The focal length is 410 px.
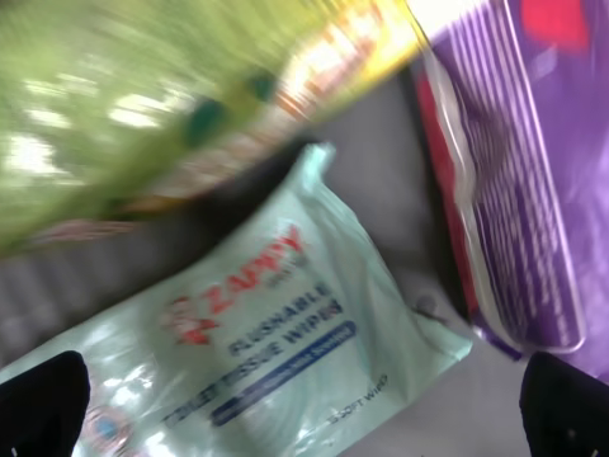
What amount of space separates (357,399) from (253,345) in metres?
0.033

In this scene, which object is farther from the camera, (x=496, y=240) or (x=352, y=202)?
(x=352, y=202)

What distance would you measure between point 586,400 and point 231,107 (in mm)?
84

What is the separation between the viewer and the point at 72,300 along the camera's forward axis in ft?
0.449

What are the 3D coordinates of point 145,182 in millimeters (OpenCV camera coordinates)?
(-34, -10, 87)

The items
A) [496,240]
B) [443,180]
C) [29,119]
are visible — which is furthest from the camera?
[443,180]

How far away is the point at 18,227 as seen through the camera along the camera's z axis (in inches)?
3.22

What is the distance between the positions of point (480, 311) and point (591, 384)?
0.051m

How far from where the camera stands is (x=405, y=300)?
5.59 inches

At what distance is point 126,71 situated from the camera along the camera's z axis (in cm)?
7.9

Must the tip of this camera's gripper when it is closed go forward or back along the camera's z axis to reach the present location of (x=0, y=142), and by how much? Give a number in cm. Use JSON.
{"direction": "back", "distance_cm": 1.7}

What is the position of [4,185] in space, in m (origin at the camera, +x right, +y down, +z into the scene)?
(-0.059, -0.008, 0.079)

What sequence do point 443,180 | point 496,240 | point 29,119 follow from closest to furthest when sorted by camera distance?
point 29,119, point 496,240, point 443,180

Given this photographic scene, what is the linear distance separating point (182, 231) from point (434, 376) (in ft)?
0.303

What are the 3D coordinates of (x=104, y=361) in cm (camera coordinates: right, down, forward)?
(-5.8, 3.9, 11.9)

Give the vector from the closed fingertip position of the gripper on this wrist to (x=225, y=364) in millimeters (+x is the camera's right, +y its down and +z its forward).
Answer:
(-20, 5, 22)

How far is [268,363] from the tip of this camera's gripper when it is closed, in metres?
0.023

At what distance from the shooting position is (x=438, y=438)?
0.145 meters

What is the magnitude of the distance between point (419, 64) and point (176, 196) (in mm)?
77

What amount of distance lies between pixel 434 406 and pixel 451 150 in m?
0.089

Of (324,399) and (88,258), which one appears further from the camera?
(88,258)

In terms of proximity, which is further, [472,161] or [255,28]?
[472,161]

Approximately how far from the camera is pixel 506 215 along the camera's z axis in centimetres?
10.1

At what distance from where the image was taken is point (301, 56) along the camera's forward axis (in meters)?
0.085

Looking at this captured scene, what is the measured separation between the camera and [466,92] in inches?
4.12

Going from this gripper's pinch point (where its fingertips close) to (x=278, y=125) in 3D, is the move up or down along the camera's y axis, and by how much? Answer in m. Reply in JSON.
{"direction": "up", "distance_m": 0.056}

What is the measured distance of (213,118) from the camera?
8.3 centimetres
